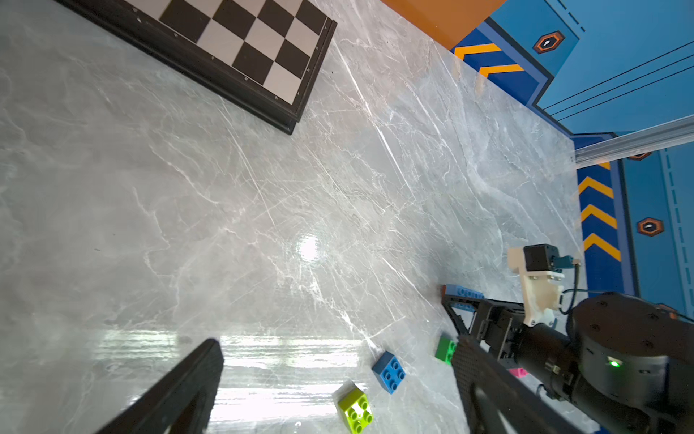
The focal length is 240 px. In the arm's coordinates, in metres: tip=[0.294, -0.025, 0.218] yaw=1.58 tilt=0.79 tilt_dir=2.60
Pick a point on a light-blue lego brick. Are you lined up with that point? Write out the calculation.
Light-blue lego brick: at (389, 371)
Where the gripper would land, going straight down: (255, 292)
Offset right in the image ≈ 0.169 m
Offset up in the image ≈ -0.101 m
Image right, in the arm's axes = (cos(yaw), sin(yaw)) = (cos(1.58), sin(1.58)) = (-0.009, 1.000)
Image up, in the arm's axes = (-sin(yaw), cos(yaw)) = (-1.000, -0.009)
Move = offset right × image right + offset up × image up = 0.169 × (-0.009, 1.000) + (-0.101) × (-1.000, -0.009) = (0.099, 0.170) m
New position = tip + move = (0.294, -0.025) + (0.099, 0.170) = (0.393, 0.145) m
Length of the move = √(0.099² + 0.170²) = 0.197 m
Lined up (within 0.02 m)? 0.197 ≥ 0.02, so no
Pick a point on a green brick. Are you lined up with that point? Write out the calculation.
Green brick: at (355, 407)
Where the gripper would land, going straight down: (255, 292)
Offset right in the image ≈ 0.121 m
Offset up in the image ≈ -0.130 m
Image right, in the arm's axes = (cos(yaw), sin(yaw)) = (cos(1.58), sin(1.58)) = (-0.009, 1.000)
Image up, in the arm's axes = (-sin(yaw), cos(yaw)) = (-1.000, -0.009)
Move = offset right × image right + offset up × image up = 0.121 × (-0.009, 1.000) + (-0.130) × (-1.000, -0.009) = (0.129, 0.122) m
New position = tip + move = (0.294, -0.025) + (0.129, 0.122) = (0.423, 0.097) m
Length of the move = √(0.129² + 0.122²) = 0.178 m
Lined up (within 0.02 m)? 0.178 ≥ 0.02, so no
